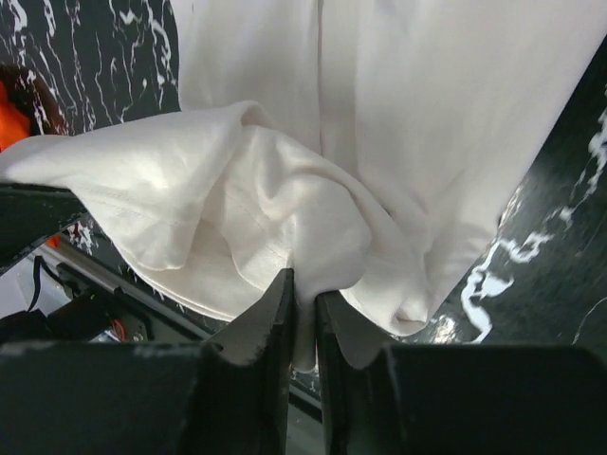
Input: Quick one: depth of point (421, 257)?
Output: Approx. 22.4 cm.
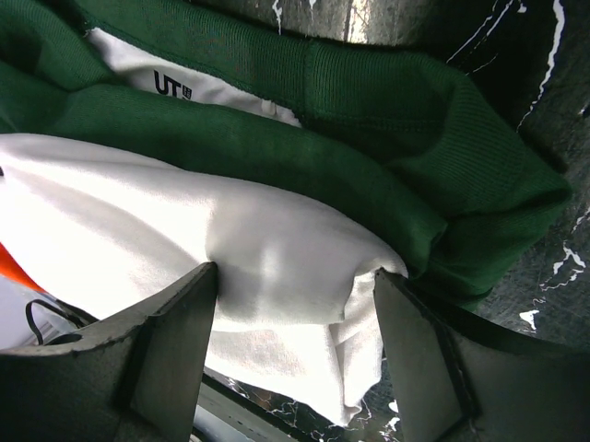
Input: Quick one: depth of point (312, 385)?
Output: Approx. 16.8 cm.
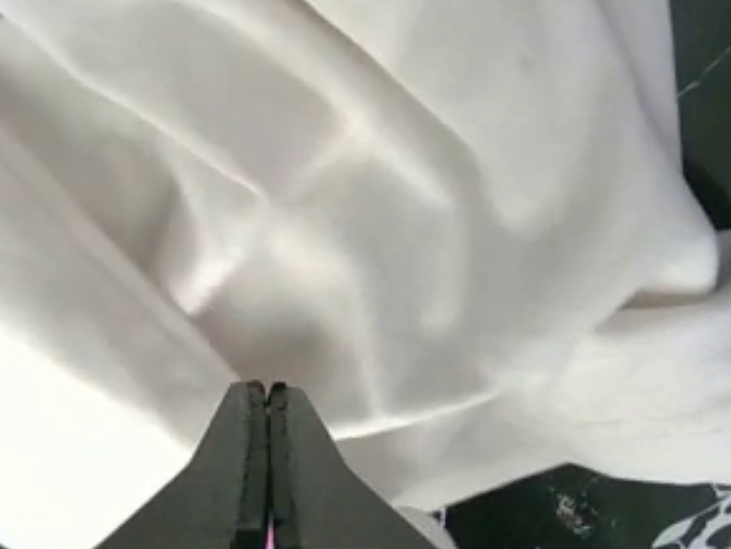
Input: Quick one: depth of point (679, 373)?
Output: Approx. 21.0 cm.
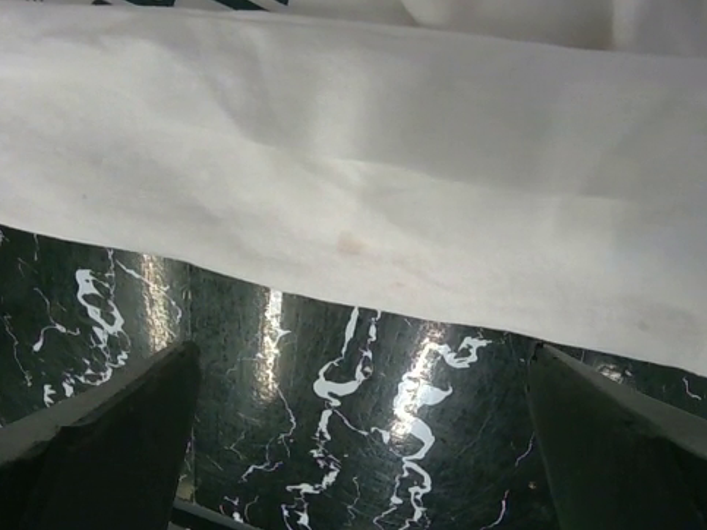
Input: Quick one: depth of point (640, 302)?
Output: Approx. 17.9 cm.
